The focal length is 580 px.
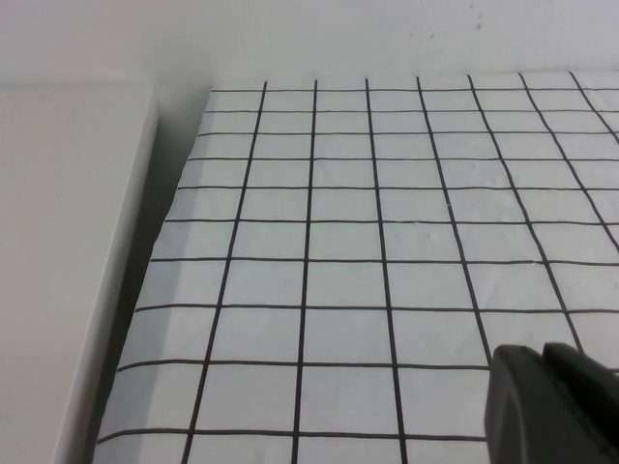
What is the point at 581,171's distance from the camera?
44.7 centimetres

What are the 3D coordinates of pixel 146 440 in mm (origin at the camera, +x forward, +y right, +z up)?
(283, -76, -97)

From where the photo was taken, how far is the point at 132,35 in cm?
56.6

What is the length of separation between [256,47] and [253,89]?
0.039 meters

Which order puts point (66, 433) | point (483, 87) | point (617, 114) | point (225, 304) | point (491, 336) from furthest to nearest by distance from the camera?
point (483, 87), point (617, 114), point (225, 304), point (491, 336), point (66, 433)

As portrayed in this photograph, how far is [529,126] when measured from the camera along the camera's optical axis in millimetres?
504

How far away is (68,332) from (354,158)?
0.254m

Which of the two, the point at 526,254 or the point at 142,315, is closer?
the point at 142,315

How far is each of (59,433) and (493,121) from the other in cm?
41.3

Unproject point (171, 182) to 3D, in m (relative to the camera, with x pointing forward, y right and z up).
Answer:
(0.670, -0.153, 0.066)

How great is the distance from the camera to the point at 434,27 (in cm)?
55.9

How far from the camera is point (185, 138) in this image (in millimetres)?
638

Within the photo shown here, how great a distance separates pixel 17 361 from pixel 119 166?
0.659 ft

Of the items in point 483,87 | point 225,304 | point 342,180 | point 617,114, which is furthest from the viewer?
point 483,87

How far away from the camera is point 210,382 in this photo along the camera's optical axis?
1.009 ft

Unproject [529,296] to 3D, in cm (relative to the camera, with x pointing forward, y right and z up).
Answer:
(34.7, 13.2, -3.4)

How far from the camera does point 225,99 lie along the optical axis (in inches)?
22.37

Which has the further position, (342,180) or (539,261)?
(342,180)

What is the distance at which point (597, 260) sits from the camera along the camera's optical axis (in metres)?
0.368

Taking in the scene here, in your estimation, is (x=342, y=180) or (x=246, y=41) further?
(x=246, y=41)

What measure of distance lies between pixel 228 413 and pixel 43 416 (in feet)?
0.306

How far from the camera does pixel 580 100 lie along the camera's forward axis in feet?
1.759

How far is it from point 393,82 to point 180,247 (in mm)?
300
